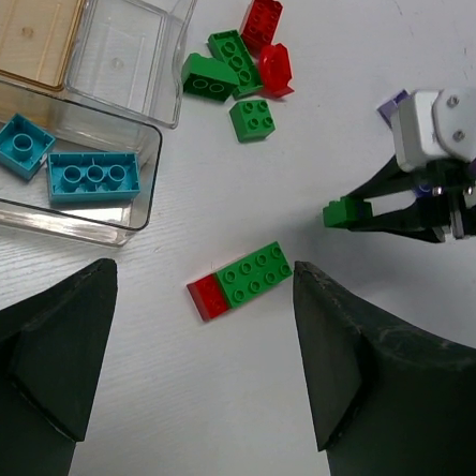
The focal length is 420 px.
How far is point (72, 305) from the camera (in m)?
0.10
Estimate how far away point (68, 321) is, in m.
0.10
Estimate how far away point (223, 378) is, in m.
0.33
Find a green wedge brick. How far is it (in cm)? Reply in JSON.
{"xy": [208, 78], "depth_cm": 37.0}
